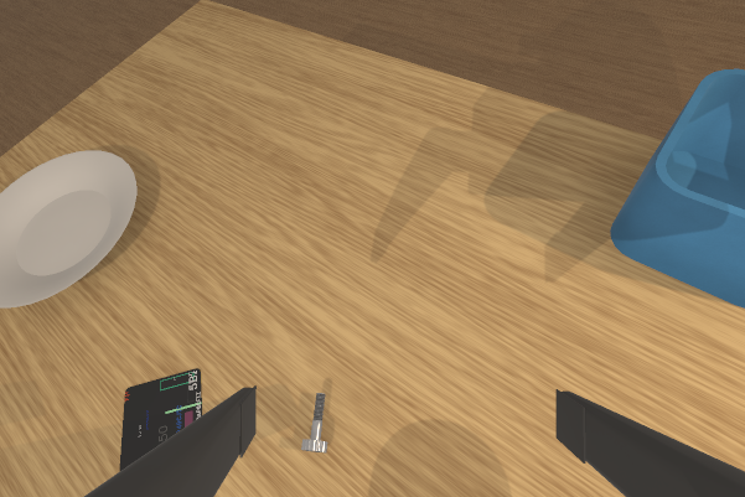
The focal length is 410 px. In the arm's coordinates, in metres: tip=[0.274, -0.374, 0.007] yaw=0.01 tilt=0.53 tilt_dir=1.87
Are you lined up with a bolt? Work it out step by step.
Bolt: at (316, 428)
Where the gripper would land: (416, 438)
Error right in the picture: about -0.056 m
Error up in the picture: about 0.005 m
Picture right, in the arm's axes = (cos(yaw), sin(yaw)) = (cos(0.01), sin(0.01)) = (1.000, 0.010)
Picture up, in the arm's axes = (-sin(yaw), cos(yaw)) = (-0.010, 1.000)
Move = error right * picture right + error up * picture up = -0.056 * (1.000, 0.010) + 0.005 * (-0.010, 1.000) = (-0.056, 0.004) m
Goal = tip + move = (0.274, -0.374) + (-0.056, 0.004) = (0.218, -0.370) m
Distance to move = sqrt((-0.056)^2 + 0.004^2) = 0.056 m
Lined up (within 0.02 m)? 0.056 >= 0.02, so no
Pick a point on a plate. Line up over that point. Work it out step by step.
Plate: at (48, 228)
Where the gripper would land: (416, 438)
Error right in the picture: about -0.311 m
Error up in the picture: about 0.171 m
Picture right, in the arm's axes = (cos(yaw), sin(yaw)) = (cos(0.01), sin(0.01)) = (1.000, 0.010)
Picture up, in the arm's axes = (-sin(yaw), cos(yaw)) = (-0.010, 1.000)
Move = error right * picture right + error up * picture up = -0.311 * (1.000, 0.010) + 0.171 * (-0.010, 1.000) = (-0.313, 0.168) m
Goal = tip + move = (0.274, -0.374) + (-0.313, 0.168) = (-0.039, -0.206) m
Distance to move = sqrt((-0.313)^2 + 0.168^2) = 0.355 m
Lined up to begin with (within 0.02 m)? 0.355 >= 0.02, so no
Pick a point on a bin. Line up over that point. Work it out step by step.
Bin: at (683, 217)
Where the gripper would land: (416, 438)
Error right in the picture: about 0.147 m
Error up in the picture: about 0.100 m
Picture right, in the arm's axes = (cos(yaw), sin(yaw)) = (cos(0.01), sin(0.01)) = (1.000, 0.010)
Picture up, in the arm's axes = (-sin(yaw), cos(yaw)) = (-0.010, 1.000)
Move = error right * picture right + error up * picture up = 0.147 * (1.000, 0.010) + 0.100 * (-0.010, 1.000) = (0.146, 0.101) m
Goal = tip + move = (0.274, -0.374) + (0.146, 0.101) = (0.420, -0.273) m
Distance to move = sqrt(0.146^2 + 0.101^2) = 0.178 m
Lined up to begin with (within 0.02 m)? 0.178 >= 0.02, so no
